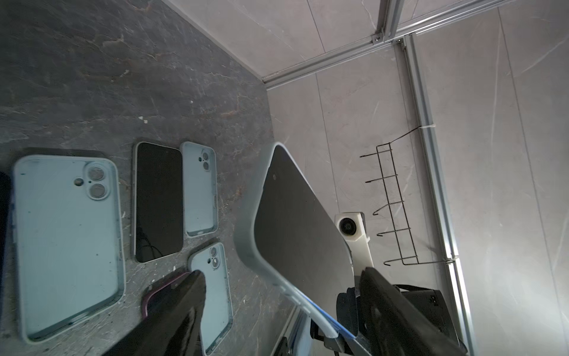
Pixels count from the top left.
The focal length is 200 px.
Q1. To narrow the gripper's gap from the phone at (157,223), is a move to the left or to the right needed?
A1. left

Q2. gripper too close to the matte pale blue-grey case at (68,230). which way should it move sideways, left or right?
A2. right

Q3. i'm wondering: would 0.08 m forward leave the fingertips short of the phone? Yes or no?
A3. Yes.

